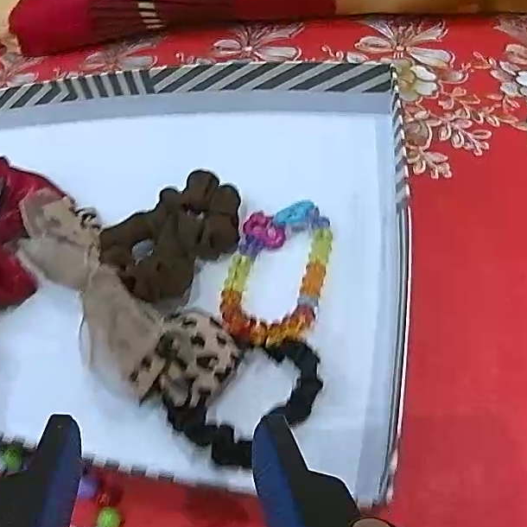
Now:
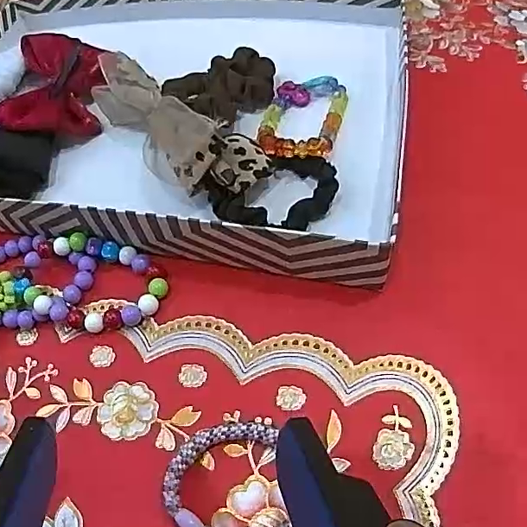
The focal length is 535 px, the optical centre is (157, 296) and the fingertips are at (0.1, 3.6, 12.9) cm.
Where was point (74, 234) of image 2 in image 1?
[8, 451]
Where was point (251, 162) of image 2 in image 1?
[212, 359]
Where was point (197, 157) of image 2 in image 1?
[142, 364]
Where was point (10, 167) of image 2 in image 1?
out of view
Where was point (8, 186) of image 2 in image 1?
out of view
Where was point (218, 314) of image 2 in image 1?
out of view
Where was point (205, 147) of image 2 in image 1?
[151, 352]
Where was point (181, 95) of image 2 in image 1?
[123, 254]
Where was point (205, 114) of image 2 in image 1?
[150, 298]
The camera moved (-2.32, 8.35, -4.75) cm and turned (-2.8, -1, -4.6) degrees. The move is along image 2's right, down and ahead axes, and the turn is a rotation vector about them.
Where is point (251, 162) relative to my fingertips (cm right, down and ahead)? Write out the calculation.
In image 1: (212, 359)
Lens distortion: small
Corrected for the turn = (212, 359) rotated by (2.8, 1, 4.6) degrees = (217, 337)
Shift in y = 337 − 162 = 175 px
Pixels from centre = 337 − 296 = 41 px
Depth = (focal length × move down − pixels from centre × move ahead) / shift = (535 × 8.35 − 41 × (-4.75)) / 175 = (4467.25 − (-194.75)) / 175 = 4662 / 175 = 26.6 cm
Right of the camera ≈ 4.9 cm
Down from the camera ≈ -6.9 cm
From the fingertips = (right, down, depth) − fingertips = (4.9, -6.9, 26.6) − (0.1, 3.6, 12.9) = (4.8, -10.5, 13.7) cm
Between the fingers? no
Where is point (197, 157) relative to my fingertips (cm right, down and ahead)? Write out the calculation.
In image 1: (142, 364)
Lens distortion: small
Corrected for the turn = (142, 364) rotated by (2.8, 1, 4.6) degrees = (147, 337)
Shift in y = 337 − 157 = 180 px
Pixels from centre = 337 − 296 = 41 px
Depth = (focal length × move down − pixels from centre × move ahead) / shift = (535 × 8.35 − 41 × (-4.75)) / 180 = (4467.25 − (-194.75)) / 180 = 4662 / 180 = 25.9 cm
Right of the camera ≈ 2.0 cm
Down from the camera ≈ -6.9 cm
From the fingertips = (right, down, depth) − fingertips = (2.0, -6.9, 25.9) − (0.1, 3.6, 12.9) = (1.9, -10.5, 13.0) cm
Between the fingers? no
